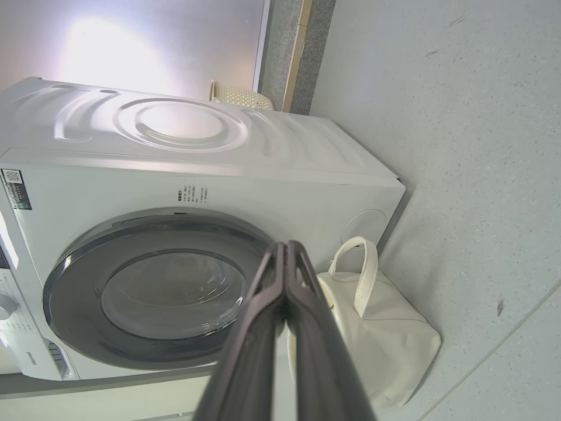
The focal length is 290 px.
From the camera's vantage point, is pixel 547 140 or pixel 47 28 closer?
pixel 547 140

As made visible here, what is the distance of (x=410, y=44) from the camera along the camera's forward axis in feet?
2.15

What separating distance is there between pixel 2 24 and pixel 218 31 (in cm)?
76.0

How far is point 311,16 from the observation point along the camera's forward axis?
3.153 ft

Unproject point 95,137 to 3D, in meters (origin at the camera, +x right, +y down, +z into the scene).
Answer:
(-0.304, -0.120, 0.472)

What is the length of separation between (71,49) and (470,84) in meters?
1.33

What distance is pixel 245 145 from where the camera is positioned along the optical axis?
23.47 inches

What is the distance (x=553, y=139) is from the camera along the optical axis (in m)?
0.37

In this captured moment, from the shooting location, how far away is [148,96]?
692 mm

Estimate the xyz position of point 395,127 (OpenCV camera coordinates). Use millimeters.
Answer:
(279, -200, 691)

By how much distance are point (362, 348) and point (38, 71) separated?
1.43 metres

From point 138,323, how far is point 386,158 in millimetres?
710

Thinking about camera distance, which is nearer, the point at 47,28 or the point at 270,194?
the point at 270,194

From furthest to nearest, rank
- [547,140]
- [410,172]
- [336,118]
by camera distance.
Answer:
1. [336,118]
2. [410,172]
3. [547,140]

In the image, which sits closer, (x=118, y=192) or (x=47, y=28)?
(x=118, y=192)

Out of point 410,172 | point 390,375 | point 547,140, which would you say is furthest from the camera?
point 410,172

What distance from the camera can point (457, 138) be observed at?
1.716 ft

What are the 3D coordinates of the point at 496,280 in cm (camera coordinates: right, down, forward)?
(34.0, 11.0, 44.0)

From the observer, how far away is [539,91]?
0.39 m

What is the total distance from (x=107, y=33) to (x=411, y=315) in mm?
1376

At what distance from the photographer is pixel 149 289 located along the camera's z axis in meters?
0.62

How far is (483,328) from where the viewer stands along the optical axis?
45.3 cm

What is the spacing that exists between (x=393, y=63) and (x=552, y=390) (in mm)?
708
